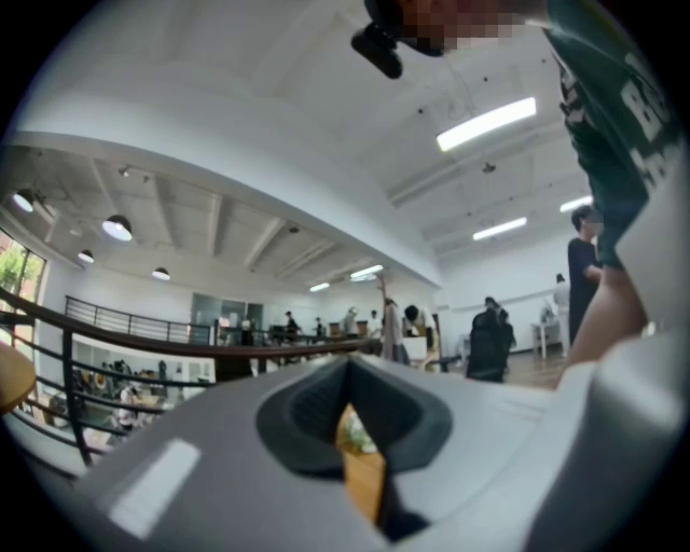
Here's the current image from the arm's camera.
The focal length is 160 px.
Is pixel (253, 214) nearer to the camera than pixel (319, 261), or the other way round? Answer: pixel (253, 214)
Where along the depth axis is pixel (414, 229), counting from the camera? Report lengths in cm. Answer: 362 centimetres
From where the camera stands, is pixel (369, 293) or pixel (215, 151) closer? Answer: pixel (215, 151)
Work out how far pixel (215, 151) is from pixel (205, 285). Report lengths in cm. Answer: 489 centimetres
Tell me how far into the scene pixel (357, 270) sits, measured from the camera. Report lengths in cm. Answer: 518 centimetres
